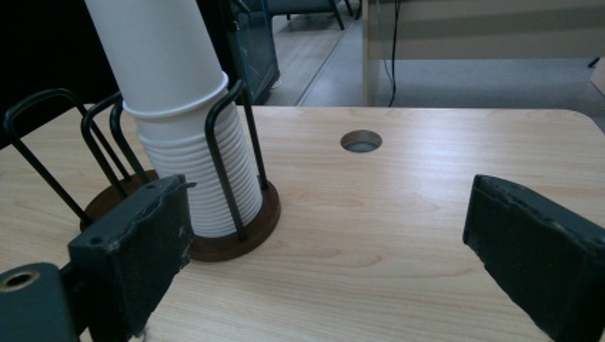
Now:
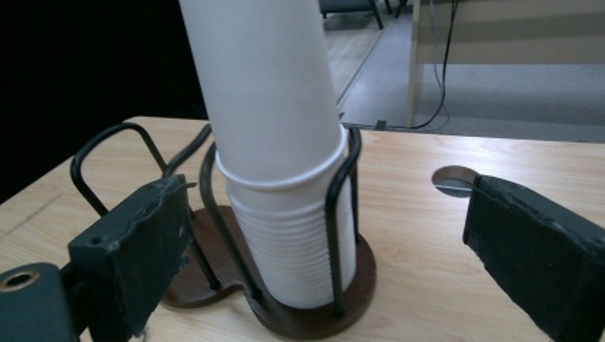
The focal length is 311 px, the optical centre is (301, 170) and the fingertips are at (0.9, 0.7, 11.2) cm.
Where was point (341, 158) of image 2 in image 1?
[220, 96]
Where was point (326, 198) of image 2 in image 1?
[205, 126]
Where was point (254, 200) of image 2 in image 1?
[153, 131]
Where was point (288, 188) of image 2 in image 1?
[177, 116]
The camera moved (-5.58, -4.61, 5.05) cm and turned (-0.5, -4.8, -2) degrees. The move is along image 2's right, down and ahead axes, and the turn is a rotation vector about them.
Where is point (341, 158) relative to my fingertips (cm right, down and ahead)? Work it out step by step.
Match in image 1: (220, 96)
Lens distortion: small
Corrected for the turn = (220, 96) rotated by (0.5, 4.8, 2) degrees = (250, 92)
Shift in x = 250 − 341 = -91 px
Pixels from centre = 250 − 301 = -51 px
Depth = (focal length × move right − pixels from centre × move ahead) / shift = (311 × (-5.58) − (-51) × 5.05) / (-91) = (-1735.38 − (-257.55)) / (-91) = -1477.83 / (-91) = 16.2 cm
Right of the camera = (x − centre x) × depth / focal length = (341 − 301) × 16.2 / 311 = 2.1 cm
Down from the camera = (y − centre y) × depth / focal length = (158 − 170) × 16.2 / 311 = -0.6 cm
From the fingertips = (right, down, depth) − fingertips = (2.1, -0.6, 16.2) − (0.9, 0.7, 11.2) = (1.2, -1.3, 5.0) cm
Is that point where the fingertips would close? no
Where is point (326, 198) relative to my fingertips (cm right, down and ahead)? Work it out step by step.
Match in image 1: (205, 126)
Lens distortion: small
Corrected for the turn = (205, 126) rotated by (0.5, 4.8, 2) degrees = (234, 121)
Shift in x = 234 − 326 = -92 px
Pixels from centre = 234 − 301 = -67 px
Depth = (focal length × move right − pixels from centre × move ahead) / shift = (311 × (-5.58) − (-67) × 5.05) / (-92) = (-1735.38 − (-338.35)) / (-92) = -1397.03 / (-92) = 15.2 cm
Right of the camera = (x − centre x) × depth / focal length = (326 − 301) × 15.2 / 311 = 1.2 cm
Down from the camera = (y − centre y) × depth / focal length = (198 − 170) × 15.2 / 311 = 1.4 cm
From the fingertips = (right, down, depth) − fingertips = (1.2, 1.4, 15.2) − (0.9, 0.7, 11.2) = (0.3, 0.7, 4.0) cm
Is that point where the fingertips would close? no
